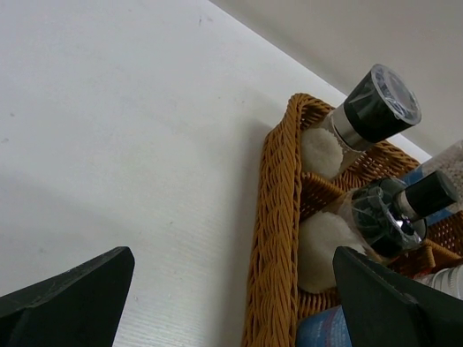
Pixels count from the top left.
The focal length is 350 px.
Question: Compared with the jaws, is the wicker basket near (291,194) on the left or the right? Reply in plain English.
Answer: I'd say right.

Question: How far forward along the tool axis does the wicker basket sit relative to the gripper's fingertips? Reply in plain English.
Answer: The wicker basket is 0.107 m ahead.

